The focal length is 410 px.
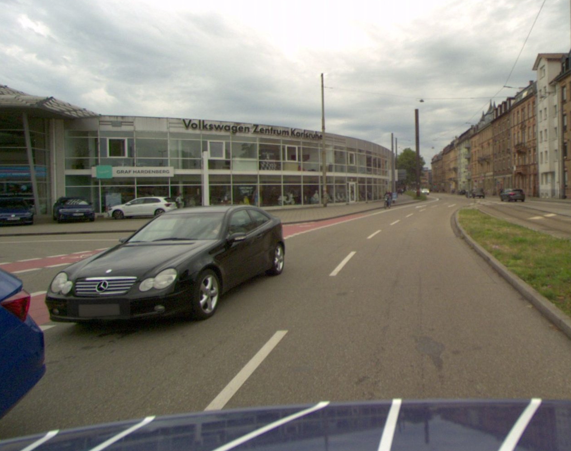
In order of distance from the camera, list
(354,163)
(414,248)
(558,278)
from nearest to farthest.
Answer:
(558,278) < (414,248) < (354,163)

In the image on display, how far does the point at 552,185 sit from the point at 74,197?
48349mm

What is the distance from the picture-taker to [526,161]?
55.0m

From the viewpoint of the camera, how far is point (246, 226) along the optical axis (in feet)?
24.4

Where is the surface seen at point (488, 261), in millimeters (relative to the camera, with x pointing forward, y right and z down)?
(7840, 4194, 785)

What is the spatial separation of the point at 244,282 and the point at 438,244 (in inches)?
258

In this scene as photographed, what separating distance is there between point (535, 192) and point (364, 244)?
51257mm

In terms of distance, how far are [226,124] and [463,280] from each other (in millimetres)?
29960

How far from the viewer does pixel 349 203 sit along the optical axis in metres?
42.9

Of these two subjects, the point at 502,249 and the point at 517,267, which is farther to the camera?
the point at 502,249

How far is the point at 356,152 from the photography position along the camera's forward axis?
4629 cm

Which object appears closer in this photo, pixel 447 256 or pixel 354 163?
pixel 447 256

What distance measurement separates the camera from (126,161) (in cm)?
3811

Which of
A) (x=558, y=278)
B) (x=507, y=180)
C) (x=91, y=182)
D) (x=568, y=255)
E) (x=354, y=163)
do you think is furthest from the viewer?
(x=507, y=180)

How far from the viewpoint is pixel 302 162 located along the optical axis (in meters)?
38.0

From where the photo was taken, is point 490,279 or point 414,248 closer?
point 490,279

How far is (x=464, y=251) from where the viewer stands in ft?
32.6

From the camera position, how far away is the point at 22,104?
1125 inches

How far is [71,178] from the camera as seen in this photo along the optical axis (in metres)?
34.3

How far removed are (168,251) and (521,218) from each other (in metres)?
18.1

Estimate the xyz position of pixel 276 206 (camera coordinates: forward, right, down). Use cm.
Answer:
(3938, -37, -184)

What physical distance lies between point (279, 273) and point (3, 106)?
27.0 m

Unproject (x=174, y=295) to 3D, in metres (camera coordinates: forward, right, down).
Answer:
(5.26, -1.14, 0.77)
